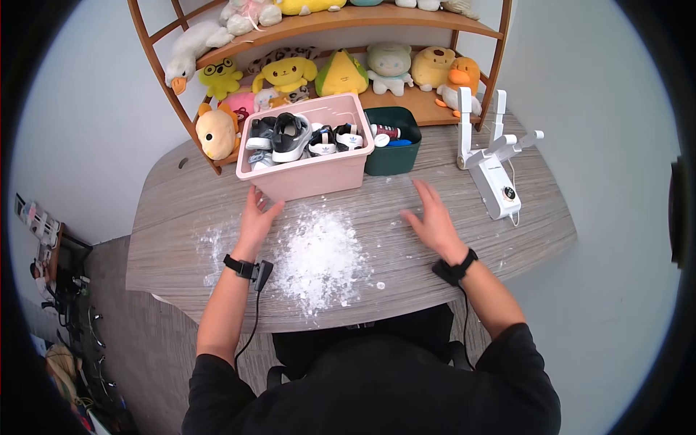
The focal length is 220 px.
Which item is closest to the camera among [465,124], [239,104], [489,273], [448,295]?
[489,273]

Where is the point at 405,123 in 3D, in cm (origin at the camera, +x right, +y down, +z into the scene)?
(17.2, -27.3, 62.4)

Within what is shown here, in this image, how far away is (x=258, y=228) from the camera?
45.6 centimetres

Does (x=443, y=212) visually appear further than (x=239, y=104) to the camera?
No

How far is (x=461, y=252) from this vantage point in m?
0.399

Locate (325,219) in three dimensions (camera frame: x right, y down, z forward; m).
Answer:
(-0.062, 0.017, 0.599)

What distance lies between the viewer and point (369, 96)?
0.751m

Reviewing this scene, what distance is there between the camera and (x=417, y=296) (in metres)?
0.501

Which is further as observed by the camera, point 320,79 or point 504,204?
point 320,79

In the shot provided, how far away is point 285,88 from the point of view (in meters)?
0.680

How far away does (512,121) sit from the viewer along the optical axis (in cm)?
77.3

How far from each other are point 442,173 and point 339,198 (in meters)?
0.328

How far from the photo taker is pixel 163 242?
0.604m

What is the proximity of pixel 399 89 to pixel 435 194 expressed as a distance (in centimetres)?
51.9

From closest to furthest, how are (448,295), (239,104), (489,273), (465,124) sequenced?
(489,273) → (448,295) → (465,124) → (239,104)

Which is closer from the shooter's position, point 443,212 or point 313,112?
point 443,212

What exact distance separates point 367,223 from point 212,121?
55.7 cm

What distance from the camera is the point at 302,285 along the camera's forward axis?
0.527 meters

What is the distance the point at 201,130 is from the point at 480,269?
2.662ft

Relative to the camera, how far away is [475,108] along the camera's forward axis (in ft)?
2.109

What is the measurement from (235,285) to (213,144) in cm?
43.2

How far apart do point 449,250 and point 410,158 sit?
28.9 cm

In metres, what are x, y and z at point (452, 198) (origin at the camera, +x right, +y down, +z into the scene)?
(0.304, -0.043, 0.602)
